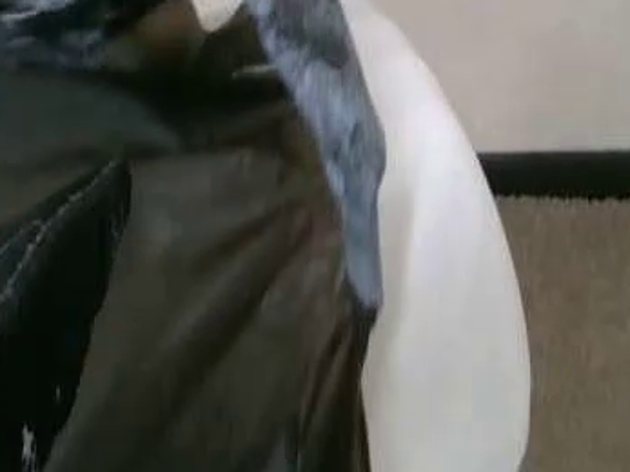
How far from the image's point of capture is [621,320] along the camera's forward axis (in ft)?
1.683

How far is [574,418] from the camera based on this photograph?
51.0 centimetres

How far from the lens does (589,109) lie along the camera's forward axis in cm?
48.1

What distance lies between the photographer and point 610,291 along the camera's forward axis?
0.527 m

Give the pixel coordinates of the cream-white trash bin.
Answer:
[445,305]

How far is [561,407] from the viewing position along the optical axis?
1.704 feet

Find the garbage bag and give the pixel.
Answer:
[200, 324]
